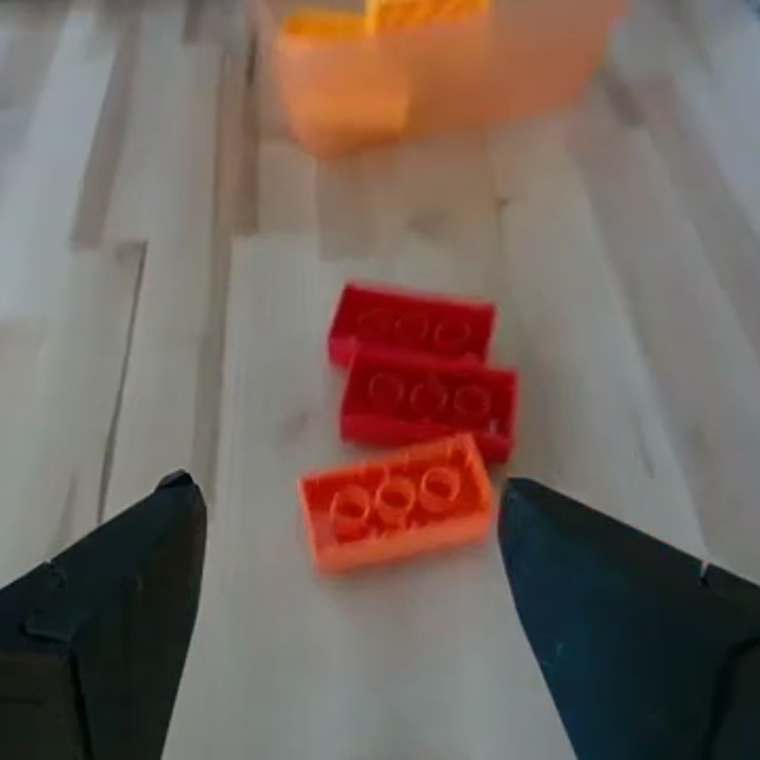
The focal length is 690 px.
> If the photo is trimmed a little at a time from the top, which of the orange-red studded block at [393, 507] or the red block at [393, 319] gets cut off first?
The red block
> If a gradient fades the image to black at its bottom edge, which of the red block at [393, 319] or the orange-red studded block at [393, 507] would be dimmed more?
The orange-red studded block
